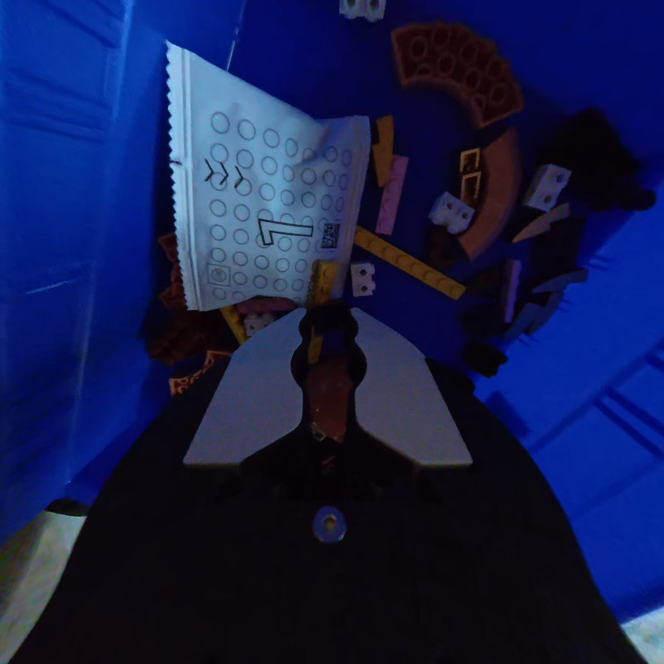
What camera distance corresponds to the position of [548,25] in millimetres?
84

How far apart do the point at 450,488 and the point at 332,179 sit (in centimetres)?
10.7

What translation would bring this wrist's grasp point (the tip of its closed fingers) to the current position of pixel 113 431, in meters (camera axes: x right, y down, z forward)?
(-0.131, 0.071, 0.026)

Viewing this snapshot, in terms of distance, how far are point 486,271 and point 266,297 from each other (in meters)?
0.111

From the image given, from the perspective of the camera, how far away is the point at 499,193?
11.7cm

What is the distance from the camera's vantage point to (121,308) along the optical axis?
0.122 meters

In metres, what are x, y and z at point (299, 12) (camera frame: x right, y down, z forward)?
(-0.012, -0.116, 0.101)

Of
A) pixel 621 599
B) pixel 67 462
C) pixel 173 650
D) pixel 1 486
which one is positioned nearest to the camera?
pixel 173 650

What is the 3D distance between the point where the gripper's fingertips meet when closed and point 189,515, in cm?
10.4

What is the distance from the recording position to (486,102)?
104 mm

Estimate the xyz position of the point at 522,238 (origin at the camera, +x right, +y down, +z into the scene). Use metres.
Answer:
(0.085, -0.042, 0.124)

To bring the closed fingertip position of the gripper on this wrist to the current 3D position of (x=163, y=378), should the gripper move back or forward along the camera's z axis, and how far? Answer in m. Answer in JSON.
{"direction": "forward", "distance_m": 0.031}

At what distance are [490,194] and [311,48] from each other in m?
0.090

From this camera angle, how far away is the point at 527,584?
0.043m

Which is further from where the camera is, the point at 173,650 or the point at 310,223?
the point at 310,223

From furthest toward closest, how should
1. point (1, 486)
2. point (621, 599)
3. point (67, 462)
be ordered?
point (67, 462) > point (1, 486) > point (621, 599)

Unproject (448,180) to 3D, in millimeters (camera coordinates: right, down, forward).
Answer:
(51, -66, 122)

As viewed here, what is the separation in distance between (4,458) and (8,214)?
9.4cm

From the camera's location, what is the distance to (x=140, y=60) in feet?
0.256

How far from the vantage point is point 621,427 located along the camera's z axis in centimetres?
10.0

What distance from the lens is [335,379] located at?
0.499 ft

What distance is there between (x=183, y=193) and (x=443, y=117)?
0.345 ft

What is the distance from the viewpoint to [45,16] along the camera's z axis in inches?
2.22

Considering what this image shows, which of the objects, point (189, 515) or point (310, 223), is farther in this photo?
point (310, 223)

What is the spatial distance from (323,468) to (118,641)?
156 mm

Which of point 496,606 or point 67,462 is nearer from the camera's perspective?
point 496,606

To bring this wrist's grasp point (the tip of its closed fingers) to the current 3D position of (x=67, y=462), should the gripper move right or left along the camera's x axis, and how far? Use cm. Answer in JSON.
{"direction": "left", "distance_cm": 13.4}
